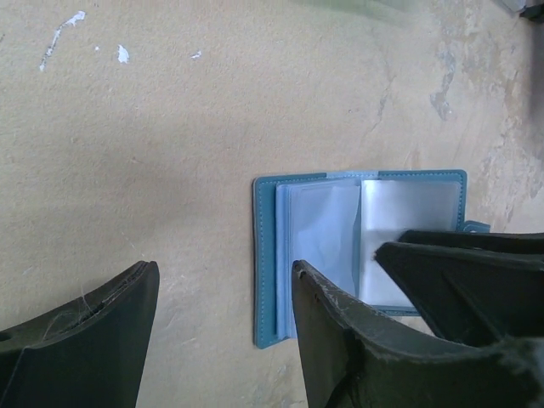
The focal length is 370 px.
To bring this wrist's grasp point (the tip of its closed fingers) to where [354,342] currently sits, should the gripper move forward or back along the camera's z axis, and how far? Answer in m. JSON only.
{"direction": "back", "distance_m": 0.075}

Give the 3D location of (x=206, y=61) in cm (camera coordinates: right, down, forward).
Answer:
(-3.3, -7.1, 18.1)

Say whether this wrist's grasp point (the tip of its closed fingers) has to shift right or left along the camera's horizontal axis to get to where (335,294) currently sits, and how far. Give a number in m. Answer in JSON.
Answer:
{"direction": "right", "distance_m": 0.038}

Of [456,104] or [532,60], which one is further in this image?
[532,60]

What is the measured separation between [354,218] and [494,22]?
0.28 meters

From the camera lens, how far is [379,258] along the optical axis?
214mm

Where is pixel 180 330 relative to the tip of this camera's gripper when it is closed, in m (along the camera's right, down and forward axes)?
(-0.028, 0.040, 0.040)

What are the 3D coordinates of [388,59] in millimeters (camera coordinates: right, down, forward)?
(84, -105, 273)

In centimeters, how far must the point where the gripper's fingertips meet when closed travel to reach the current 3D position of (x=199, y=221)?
4.8

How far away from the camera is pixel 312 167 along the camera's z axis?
235 mm

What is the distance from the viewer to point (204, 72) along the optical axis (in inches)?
7.13

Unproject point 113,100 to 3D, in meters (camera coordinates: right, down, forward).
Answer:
(-0.070, -0.045, 0.155)

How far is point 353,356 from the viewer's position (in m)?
0.07

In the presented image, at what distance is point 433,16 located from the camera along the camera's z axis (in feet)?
1.00

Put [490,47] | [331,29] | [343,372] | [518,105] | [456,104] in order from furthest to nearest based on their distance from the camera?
[518,105] > [490,47] > [456,104] > [331,29] > [343,372]

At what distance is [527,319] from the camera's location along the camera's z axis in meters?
0.17

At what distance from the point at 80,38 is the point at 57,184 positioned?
2.40 inches

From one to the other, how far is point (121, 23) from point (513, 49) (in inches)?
16.37

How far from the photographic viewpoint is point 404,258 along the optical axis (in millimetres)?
205

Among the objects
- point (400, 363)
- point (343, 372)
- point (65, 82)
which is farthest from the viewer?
point (65, 82)

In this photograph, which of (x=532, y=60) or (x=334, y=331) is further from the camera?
(x=532, y=60)

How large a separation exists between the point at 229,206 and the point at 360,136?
4.62 inches

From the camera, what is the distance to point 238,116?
7.73 inches

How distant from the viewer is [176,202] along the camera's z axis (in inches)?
7.02

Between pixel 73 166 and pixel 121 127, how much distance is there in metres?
0.03

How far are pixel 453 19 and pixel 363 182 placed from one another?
0.19m
